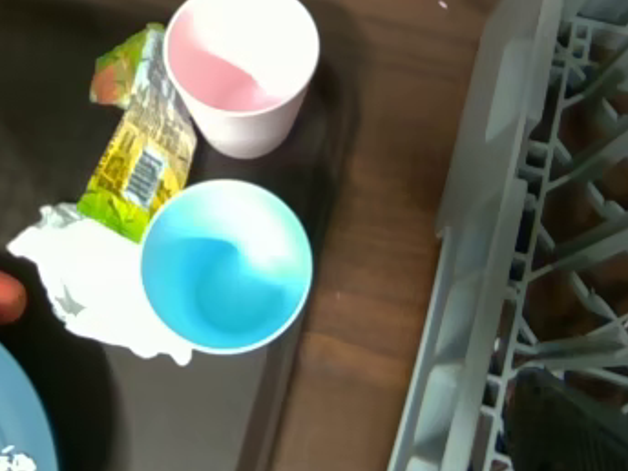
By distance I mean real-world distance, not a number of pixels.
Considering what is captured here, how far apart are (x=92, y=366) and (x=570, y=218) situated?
0.279m

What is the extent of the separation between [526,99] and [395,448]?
170 mm

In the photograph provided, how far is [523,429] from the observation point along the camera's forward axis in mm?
98

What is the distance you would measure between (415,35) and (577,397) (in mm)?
341

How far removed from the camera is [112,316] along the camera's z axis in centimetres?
30.7

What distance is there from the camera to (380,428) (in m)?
0.327

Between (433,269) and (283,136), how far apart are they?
4.48 inches

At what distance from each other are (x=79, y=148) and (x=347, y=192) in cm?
16.8

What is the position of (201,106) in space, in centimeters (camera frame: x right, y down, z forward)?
(-5.3, -6.1, 27.3)

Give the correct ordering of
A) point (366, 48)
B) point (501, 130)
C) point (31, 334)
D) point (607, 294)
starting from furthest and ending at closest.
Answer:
point (366, 48) > point (607, 294) > point (31, 334) > point (501, 130)

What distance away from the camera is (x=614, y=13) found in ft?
1.217

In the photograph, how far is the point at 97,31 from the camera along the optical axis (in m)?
0.376

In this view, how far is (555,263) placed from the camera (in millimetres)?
338

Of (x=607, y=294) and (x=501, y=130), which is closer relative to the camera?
(x=501, y=130)

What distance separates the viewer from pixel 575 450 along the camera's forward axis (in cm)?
8.4

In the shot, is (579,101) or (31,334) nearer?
(31,334)

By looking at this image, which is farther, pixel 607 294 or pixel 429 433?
pixel 607 294

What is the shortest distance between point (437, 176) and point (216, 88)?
14.0 cm

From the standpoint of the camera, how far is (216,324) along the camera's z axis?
1.015 ft

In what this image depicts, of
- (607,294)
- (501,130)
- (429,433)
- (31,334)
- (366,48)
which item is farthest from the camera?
(366,48)

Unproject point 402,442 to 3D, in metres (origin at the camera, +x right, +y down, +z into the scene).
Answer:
(0.040, 0.096, 0.292)

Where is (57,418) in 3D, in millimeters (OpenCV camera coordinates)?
(-141, 101, 312)

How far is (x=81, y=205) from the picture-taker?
0.926 feet
